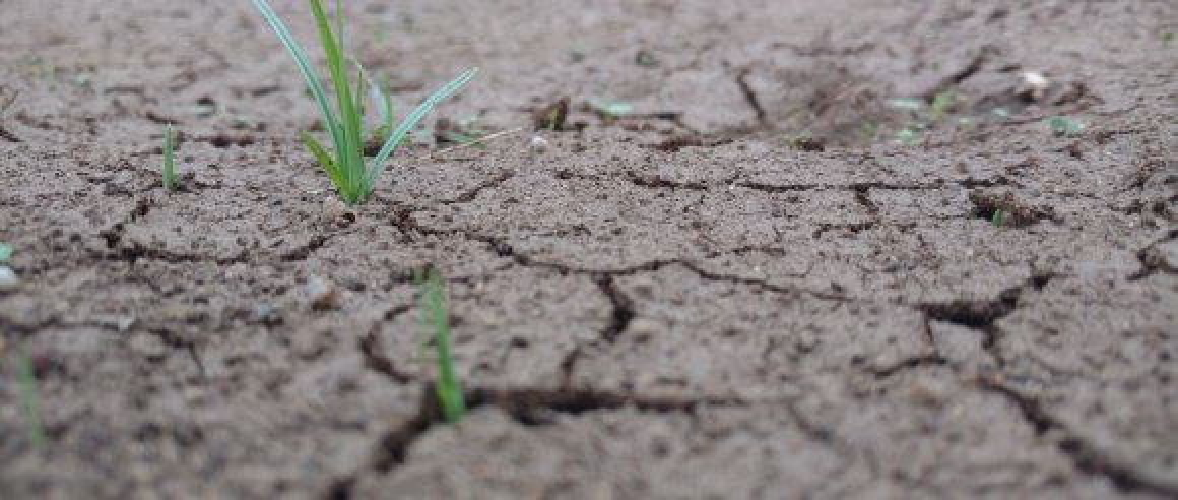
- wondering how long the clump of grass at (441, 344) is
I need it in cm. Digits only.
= 4.8
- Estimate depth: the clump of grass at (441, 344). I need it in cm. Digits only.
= 42.3
